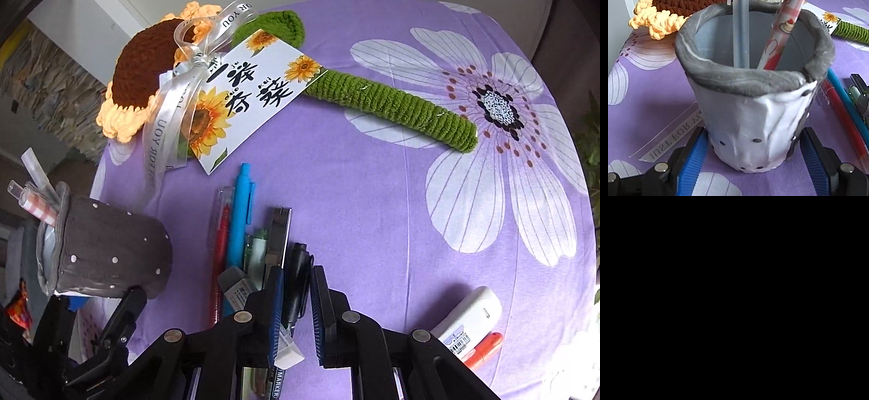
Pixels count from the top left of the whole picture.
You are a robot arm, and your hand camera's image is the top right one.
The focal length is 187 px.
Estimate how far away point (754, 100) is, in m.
0.062
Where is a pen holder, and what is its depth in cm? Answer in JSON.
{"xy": [755, 79], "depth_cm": 5.9}
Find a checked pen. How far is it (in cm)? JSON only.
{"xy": [790, 15], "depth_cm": 8.9}
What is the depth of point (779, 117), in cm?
7.4
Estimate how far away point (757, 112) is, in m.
0.068
